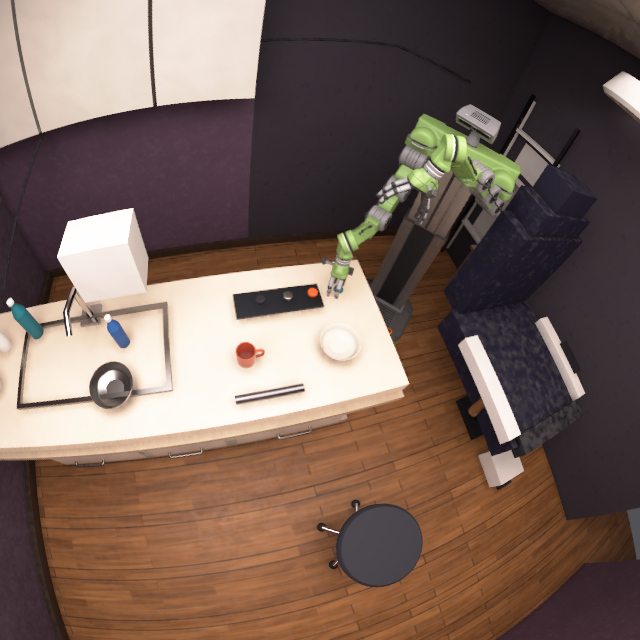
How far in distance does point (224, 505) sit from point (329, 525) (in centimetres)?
64.5

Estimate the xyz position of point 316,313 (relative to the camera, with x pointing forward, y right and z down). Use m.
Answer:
(1.411, -0.015, -0.028)

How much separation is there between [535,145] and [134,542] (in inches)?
149.75

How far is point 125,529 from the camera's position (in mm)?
1436

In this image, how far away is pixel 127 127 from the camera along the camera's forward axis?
1505 mm

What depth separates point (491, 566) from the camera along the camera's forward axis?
1.633 metres

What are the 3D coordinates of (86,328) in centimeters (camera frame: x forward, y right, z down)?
(116.1, -101.4, 3.7)

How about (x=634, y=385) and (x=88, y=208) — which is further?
(x=88, y=208)

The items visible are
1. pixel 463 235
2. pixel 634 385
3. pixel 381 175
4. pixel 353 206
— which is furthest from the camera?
pixel 463 235

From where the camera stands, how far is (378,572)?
1.187 m

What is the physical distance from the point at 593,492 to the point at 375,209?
2.641 metres

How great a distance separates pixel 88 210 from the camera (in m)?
1.877

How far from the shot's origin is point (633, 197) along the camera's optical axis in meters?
1.233

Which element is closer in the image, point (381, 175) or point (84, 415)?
point (84, 415)

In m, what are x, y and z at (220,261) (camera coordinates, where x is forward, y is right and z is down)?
(2.602, -0.831, -0.488)

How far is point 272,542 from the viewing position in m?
1.598

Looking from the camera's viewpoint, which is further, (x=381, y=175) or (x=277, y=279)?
(x=381, y=175)

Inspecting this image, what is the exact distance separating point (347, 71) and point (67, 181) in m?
1.991

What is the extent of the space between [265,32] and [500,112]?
6.496 ft

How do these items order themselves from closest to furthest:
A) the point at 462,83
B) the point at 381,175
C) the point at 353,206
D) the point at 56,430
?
the point at 56,430 < the point at 462,83 < the point at 381,175 < the point at 353,206

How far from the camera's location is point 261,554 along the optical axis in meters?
1.546

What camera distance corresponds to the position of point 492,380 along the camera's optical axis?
1.582 m

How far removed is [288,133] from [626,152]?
2257 mm
